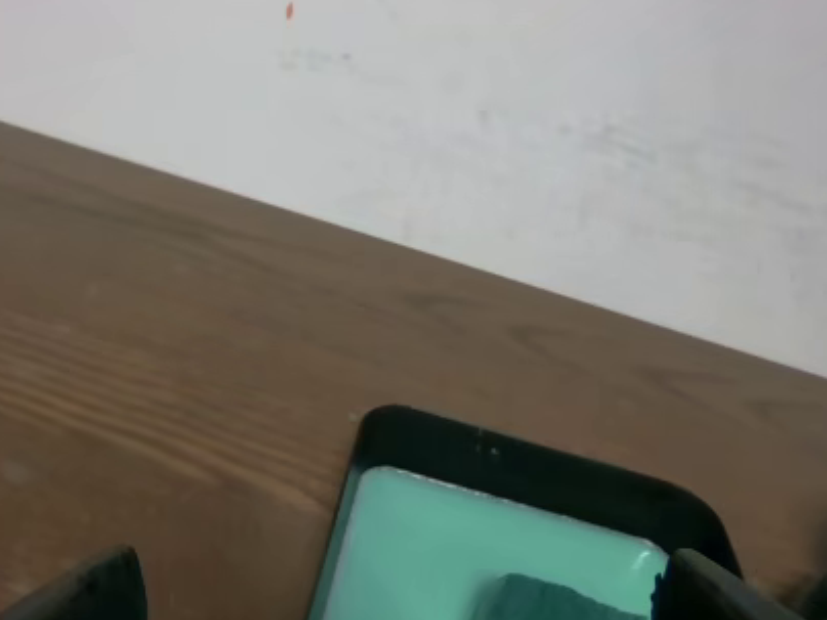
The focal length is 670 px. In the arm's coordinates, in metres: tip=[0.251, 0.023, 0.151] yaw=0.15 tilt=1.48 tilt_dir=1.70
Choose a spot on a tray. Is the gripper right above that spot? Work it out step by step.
Tray: pixel (418, 573)
Going straight down, the gripper lands: below the picture
Error right in the picture ≈ 0.051 m
Error up in the picture ≈ 0.138 m
Picture right, in the arm's axes = (cos(yaw), sin(yaw)) = (cos(0.15), sin(0.15)) = (0.989, 0.149)
Picture up, in the arm's axes = (-sin(yaw), cos(yaw)) = (-0.149, 0.989)
Move = error right * picture right + error up * picture up = 0.051 * (0.989, 0.149) + 0.138 * (-0.149, 0.989) = (0.030, 0.144) m
New position = tip + move = (0.251, 0.023) + (0.030, 0.144) = (0.281, 0.167) m
Length of the move = sqrt(0.030^2 + 0.144^2) = 0.147 m
Lined up (within 0.02 m)? 0.147 >= 0.02, so no
